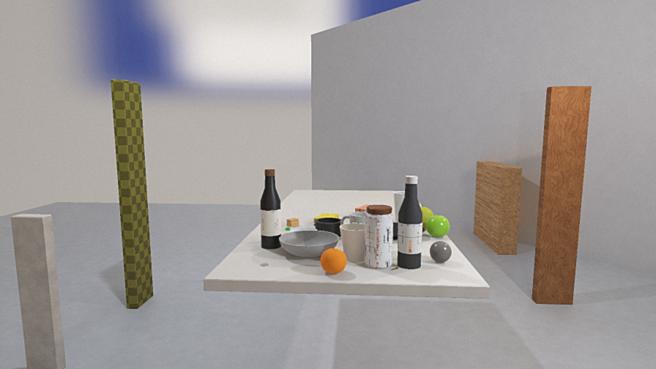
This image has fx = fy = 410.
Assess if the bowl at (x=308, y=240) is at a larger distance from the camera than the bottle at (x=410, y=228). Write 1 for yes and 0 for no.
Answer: 1
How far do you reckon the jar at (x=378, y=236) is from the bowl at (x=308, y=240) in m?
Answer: 0.28 m
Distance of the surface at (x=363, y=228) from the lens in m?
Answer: 1.13 m
